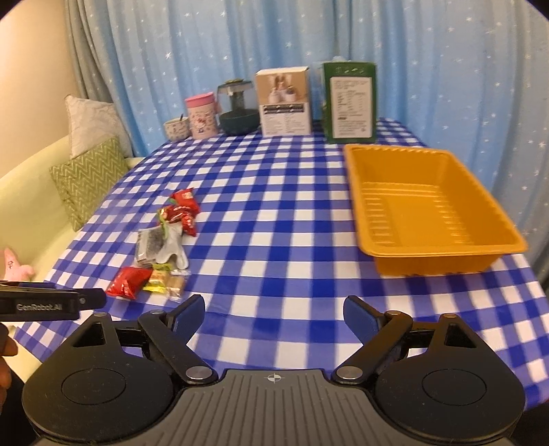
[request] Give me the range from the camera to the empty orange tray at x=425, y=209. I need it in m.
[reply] 0.358 m
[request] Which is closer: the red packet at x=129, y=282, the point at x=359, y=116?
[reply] the red packet at x=129, y=282
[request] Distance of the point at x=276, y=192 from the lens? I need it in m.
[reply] 0.436 m
